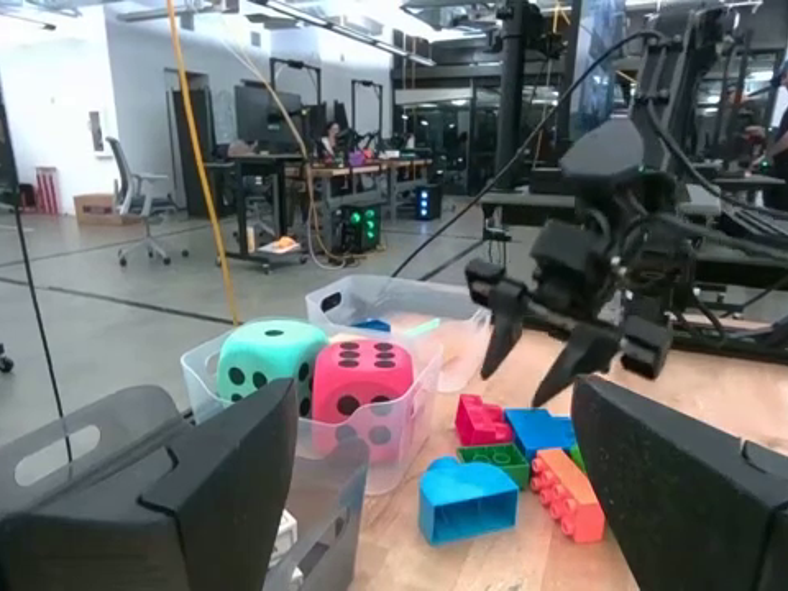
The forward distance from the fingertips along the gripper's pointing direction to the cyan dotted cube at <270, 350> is 0.30 meters.
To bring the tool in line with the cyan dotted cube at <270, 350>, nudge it left.
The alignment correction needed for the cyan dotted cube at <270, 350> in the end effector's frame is 0.10 meters to the left and 0.13 meters down.
